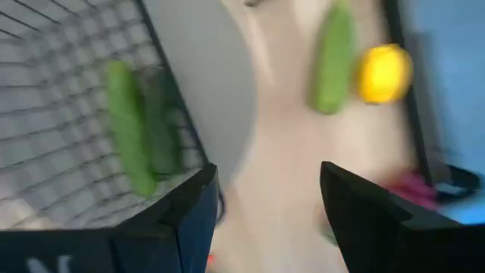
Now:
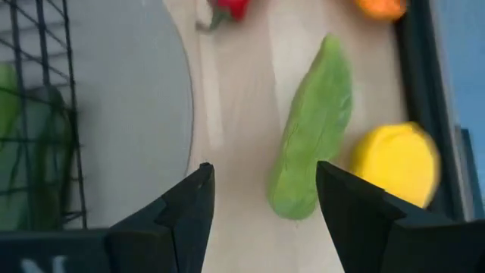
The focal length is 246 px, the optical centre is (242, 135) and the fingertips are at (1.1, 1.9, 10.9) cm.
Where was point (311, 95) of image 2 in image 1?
[331, 38]
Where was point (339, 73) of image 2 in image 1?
[346, 20]
